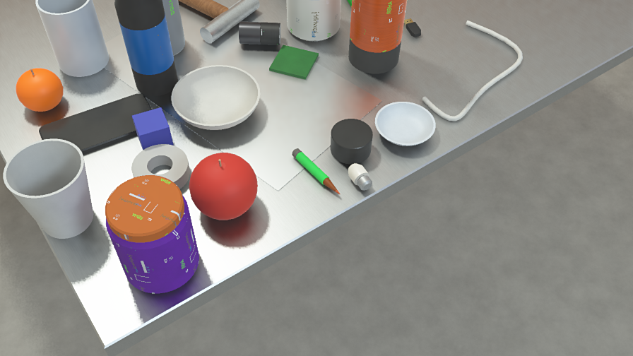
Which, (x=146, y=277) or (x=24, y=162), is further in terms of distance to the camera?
(x=24, y=162)

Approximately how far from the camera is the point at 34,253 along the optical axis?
1575 millimetres

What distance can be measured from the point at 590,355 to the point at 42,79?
1.22 meters

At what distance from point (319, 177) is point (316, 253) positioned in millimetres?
781

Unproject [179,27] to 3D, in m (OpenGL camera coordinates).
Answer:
(-0.201, 0.220, -0.961)

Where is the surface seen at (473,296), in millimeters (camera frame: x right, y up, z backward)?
(363, -273, -1517)

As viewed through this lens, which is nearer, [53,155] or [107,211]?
[107,211]

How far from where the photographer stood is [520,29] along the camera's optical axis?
1.04 metres

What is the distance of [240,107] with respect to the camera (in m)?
0.91

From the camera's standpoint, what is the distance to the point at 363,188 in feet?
2.68

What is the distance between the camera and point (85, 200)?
75.2 cm

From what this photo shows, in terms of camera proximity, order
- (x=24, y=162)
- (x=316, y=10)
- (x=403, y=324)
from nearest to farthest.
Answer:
1. (x=24, y=162)
2. (x=316, y=10)
3. (x=403, y=324)

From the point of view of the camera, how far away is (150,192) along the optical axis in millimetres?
677

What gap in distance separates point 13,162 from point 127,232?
188 millimetres

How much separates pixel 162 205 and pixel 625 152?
152.7 centimetres

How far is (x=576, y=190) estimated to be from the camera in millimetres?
1722

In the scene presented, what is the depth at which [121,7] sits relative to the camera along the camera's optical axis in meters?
0.82
